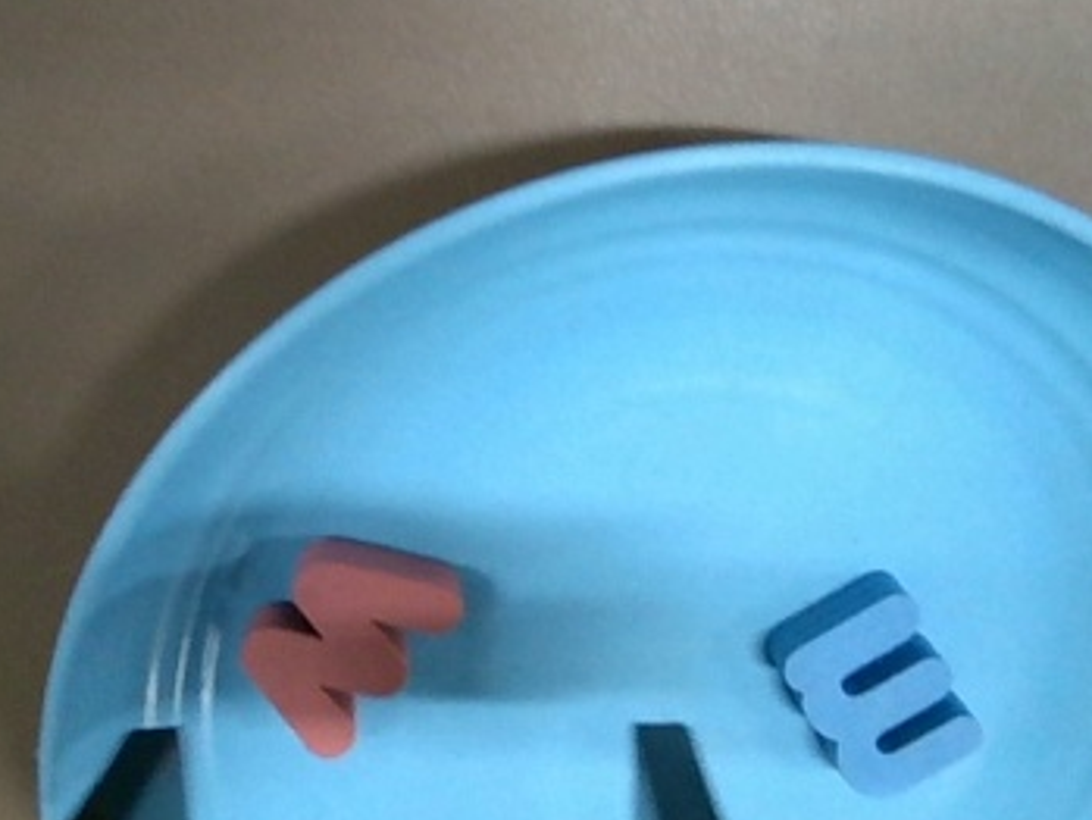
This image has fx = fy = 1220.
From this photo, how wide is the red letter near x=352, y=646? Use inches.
around 1.2 inches
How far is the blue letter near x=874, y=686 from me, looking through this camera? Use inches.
around 7.6 inches
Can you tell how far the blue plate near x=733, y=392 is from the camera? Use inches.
around 7.1 inches
